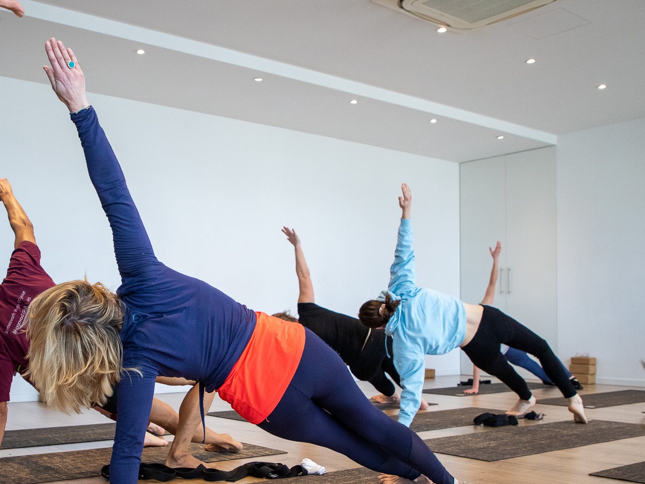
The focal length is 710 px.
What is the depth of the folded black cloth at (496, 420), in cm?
473.4
